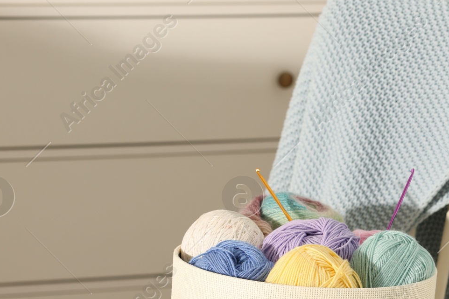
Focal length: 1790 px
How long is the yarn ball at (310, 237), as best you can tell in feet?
around 0.3 feet
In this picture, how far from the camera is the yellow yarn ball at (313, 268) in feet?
around 6.1 feet
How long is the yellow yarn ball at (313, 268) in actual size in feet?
around 0.3 feet
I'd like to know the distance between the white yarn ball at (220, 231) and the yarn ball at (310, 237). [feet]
around 0.3 feet
